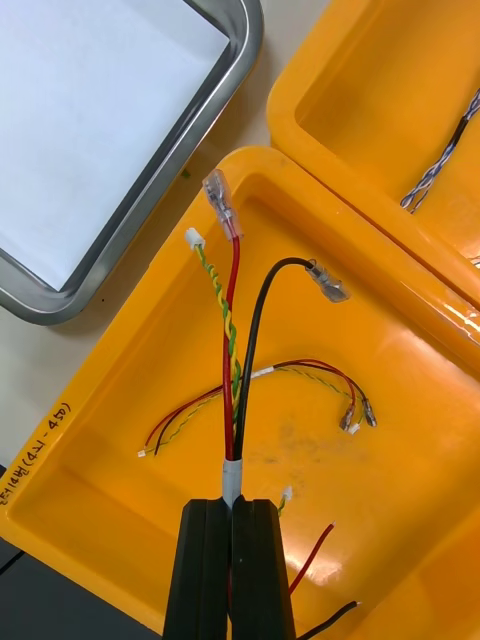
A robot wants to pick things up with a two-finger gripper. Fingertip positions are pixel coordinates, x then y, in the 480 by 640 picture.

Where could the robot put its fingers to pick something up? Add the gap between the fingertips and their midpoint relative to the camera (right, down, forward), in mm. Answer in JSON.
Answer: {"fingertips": [[298, 305], [307, 238]], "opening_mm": 39, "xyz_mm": [42, -28, 233]}

